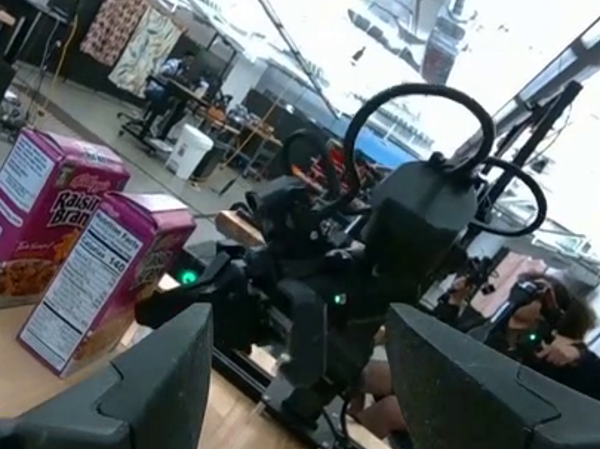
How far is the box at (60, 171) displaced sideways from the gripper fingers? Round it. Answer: left: 14 cm
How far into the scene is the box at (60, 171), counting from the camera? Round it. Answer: 30 cm
